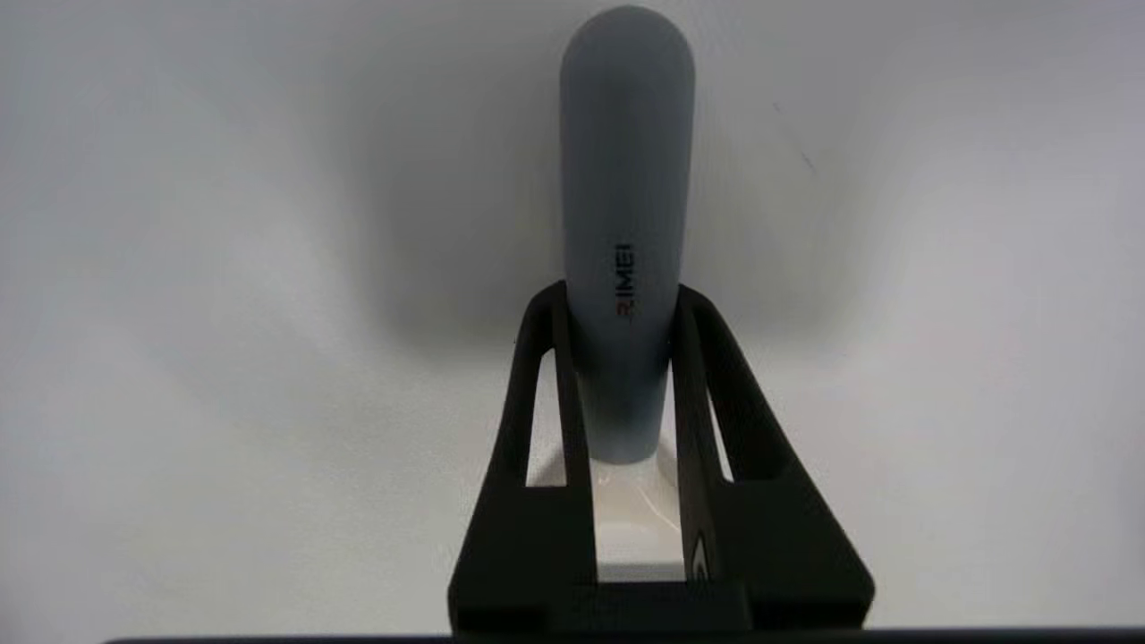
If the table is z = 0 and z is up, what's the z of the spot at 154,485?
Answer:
Its height is 0.0 inches.
